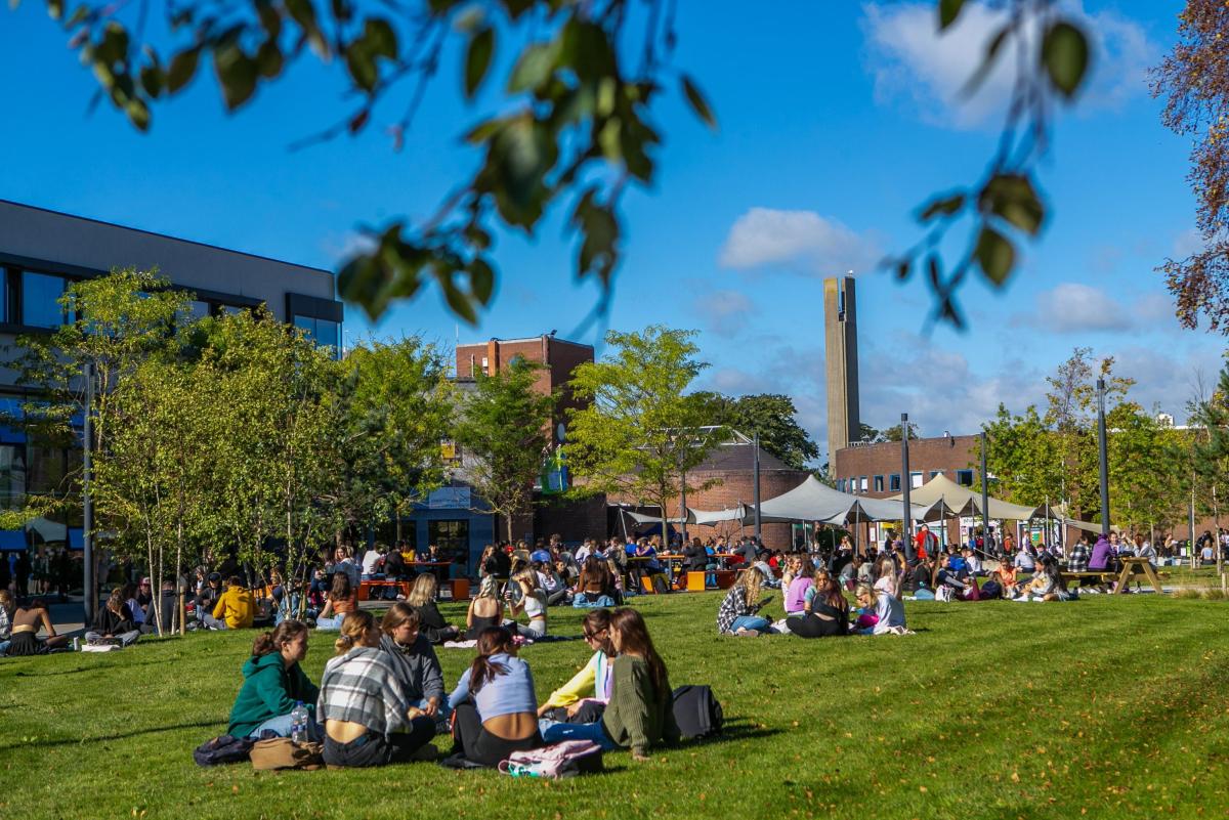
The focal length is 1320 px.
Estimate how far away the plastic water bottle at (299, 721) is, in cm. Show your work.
Edge pixels: (299, 703), (299, 744)
Physical size ≈ 32.4 cm
Size in the image = 744 - 703 = 41 px
Distance from the camera = focal length × physical size / size in the image = 1320 × 32.4 / 41 = 1043.1 cm
